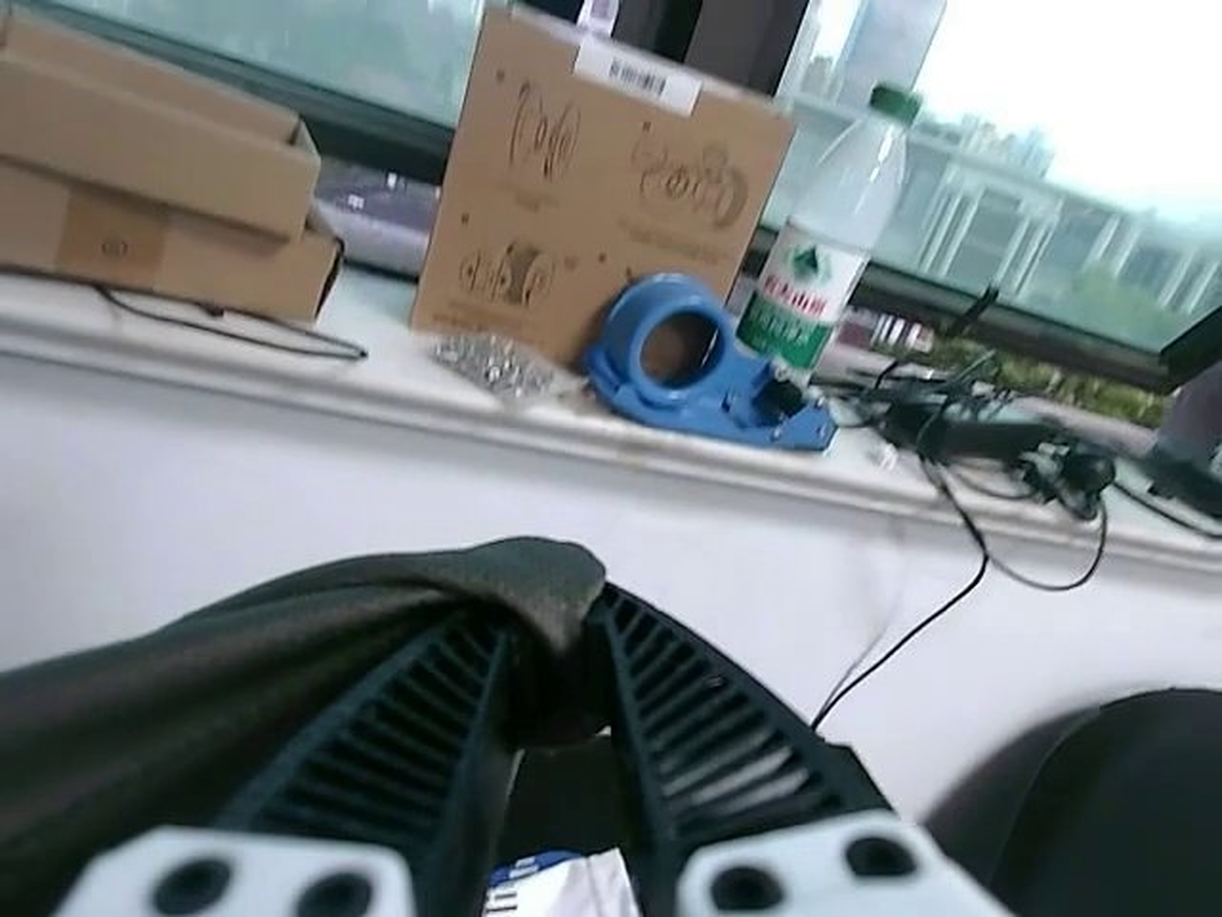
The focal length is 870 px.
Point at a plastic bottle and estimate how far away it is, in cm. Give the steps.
Location: (820, 237)
Opposite edges: (795, 209), (874, 247)
Size in the image = √((874 - 795)² + (247 - 209)²) = 88 px
Real size ≈ 5.9 cm
Distance = focal length · real size / size in the image = 870 · 5.9 / 88 = 58.3 cm
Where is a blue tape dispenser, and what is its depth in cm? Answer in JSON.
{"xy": [697, 363], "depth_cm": 58.0}
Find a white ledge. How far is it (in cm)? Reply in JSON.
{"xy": [291, 396], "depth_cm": 47.5}
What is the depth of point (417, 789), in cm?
9.0
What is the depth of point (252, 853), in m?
0.075
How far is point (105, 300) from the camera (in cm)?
45.0
